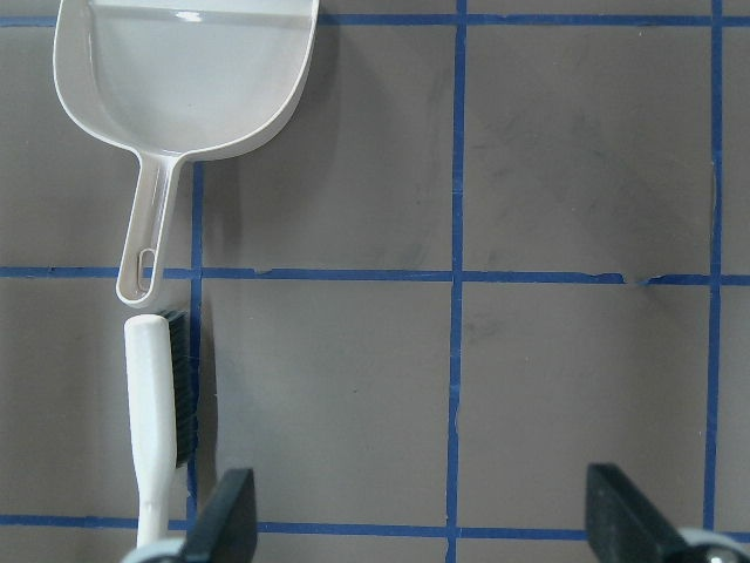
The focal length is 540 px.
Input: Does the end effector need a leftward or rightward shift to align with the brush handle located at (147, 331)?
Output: left
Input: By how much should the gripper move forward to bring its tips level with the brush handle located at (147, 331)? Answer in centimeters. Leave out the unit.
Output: 29.5
